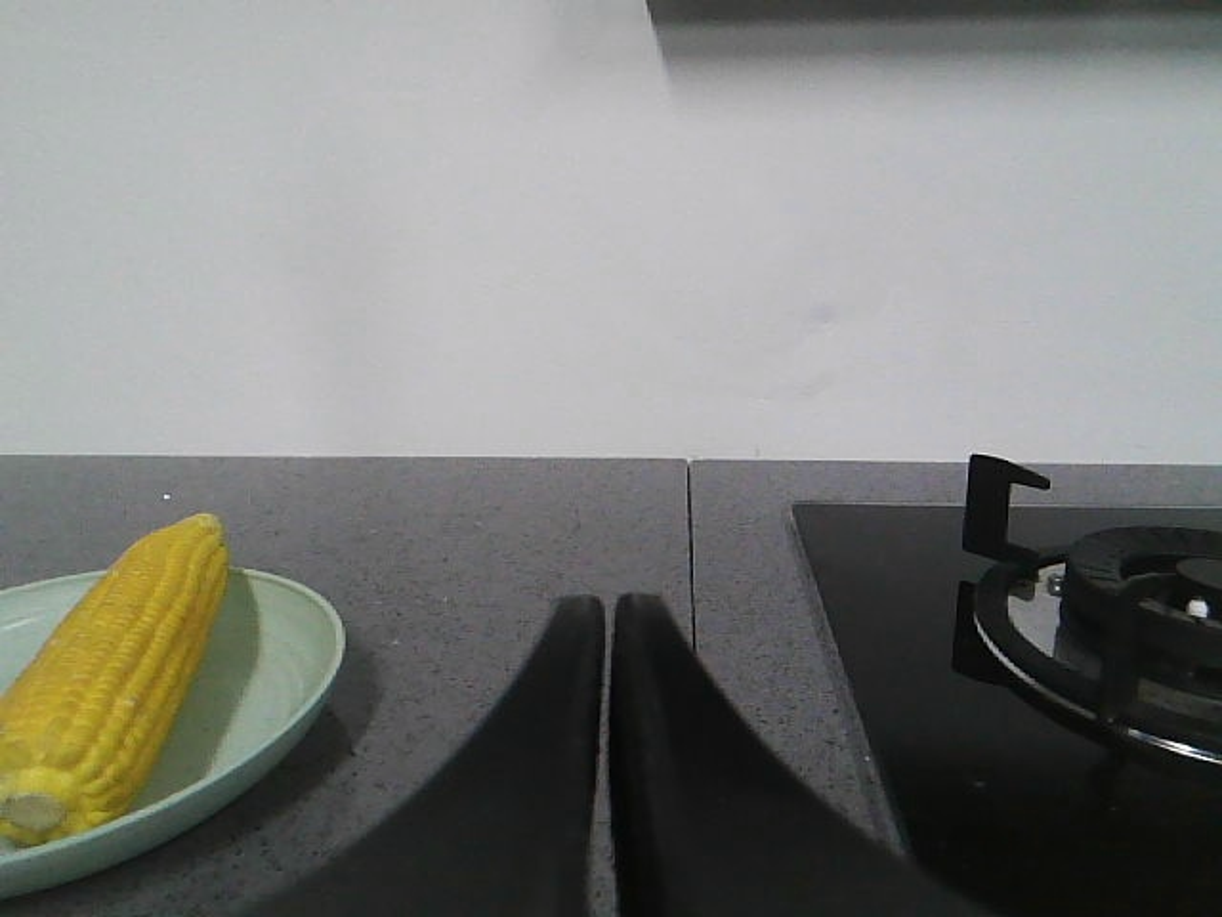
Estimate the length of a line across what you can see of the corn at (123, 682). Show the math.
Real size ≈ 4.7 cm
Opposite edges: (45, 643), (178, 710)
Size in pixels = √((178 − 45)² + (710 − 643)²) = 149 px
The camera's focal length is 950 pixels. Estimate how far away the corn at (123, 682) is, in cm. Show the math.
Depth = focal length × real size ÷ size in pixels = 950 × 4.7 ÷ 149 = 30.0 cm
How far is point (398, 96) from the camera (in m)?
0.606
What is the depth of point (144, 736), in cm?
29.3
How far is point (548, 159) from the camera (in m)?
0.614
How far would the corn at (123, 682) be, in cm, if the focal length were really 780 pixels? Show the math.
Depth = focal length × real size ÷ size in pixels = 780 × 4.7 ÷ 149 = 24.6 cm
